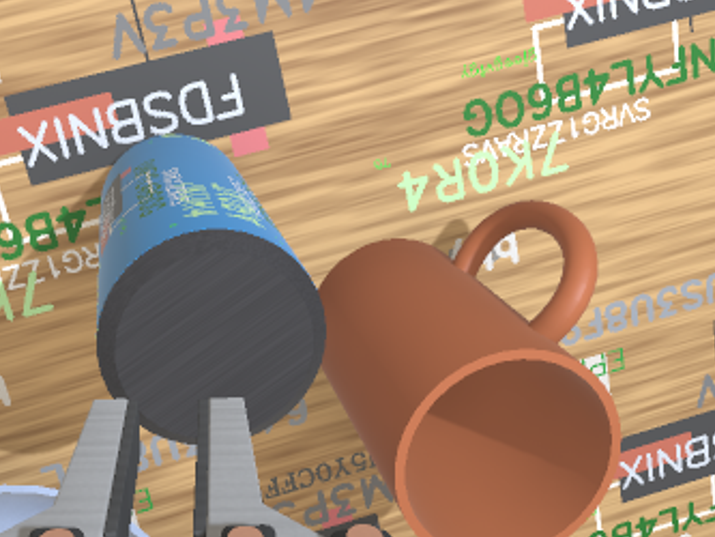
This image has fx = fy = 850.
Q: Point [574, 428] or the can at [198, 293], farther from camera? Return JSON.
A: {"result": "point [574, 428]"}
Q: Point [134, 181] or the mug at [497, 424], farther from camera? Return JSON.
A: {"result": "mug at [497, 424]"}
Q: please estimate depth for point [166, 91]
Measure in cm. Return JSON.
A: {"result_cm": 29.9}
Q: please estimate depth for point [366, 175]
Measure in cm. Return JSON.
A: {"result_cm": 33.1}
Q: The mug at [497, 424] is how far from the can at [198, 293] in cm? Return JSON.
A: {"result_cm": 16.6}
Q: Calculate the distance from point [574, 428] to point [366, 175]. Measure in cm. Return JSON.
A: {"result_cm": 11.7}
